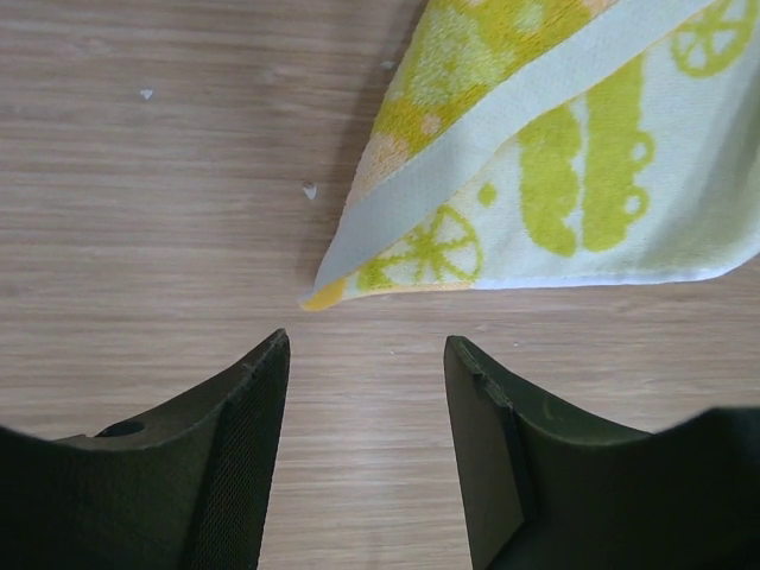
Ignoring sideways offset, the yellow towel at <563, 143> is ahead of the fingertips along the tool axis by seventy-one millimetres.
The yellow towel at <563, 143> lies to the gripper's right.
